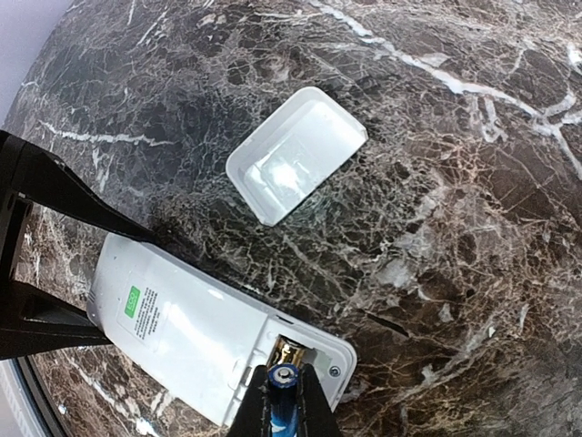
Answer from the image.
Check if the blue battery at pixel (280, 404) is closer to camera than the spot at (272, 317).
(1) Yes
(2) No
1
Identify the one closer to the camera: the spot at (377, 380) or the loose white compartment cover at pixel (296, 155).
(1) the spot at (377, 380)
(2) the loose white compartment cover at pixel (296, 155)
1
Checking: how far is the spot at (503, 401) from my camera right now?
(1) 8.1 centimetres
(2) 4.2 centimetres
1
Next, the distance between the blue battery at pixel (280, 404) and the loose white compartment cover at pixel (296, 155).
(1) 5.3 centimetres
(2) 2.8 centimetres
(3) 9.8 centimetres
3
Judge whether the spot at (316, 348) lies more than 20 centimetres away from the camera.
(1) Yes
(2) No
2
